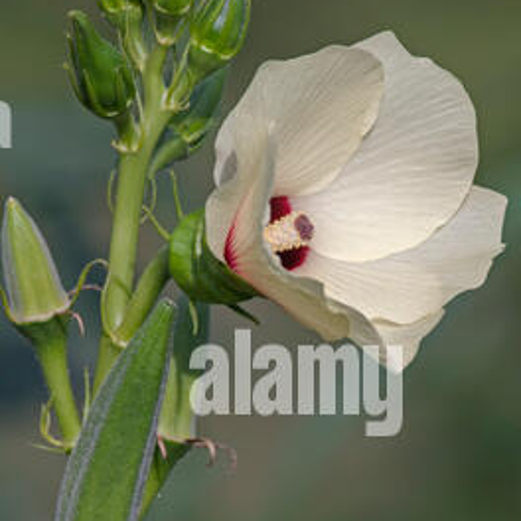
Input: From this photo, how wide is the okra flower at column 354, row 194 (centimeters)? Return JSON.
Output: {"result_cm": 7.4}
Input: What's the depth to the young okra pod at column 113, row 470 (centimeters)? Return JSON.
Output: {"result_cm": 42.8}
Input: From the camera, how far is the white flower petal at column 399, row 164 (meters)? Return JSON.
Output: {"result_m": 0.445}
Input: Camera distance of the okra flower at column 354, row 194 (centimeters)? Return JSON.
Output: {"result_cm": 44.8}
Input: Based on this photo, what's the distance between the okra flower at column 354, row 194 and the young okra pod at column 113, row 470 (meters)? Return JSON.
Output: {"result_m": 0.088}
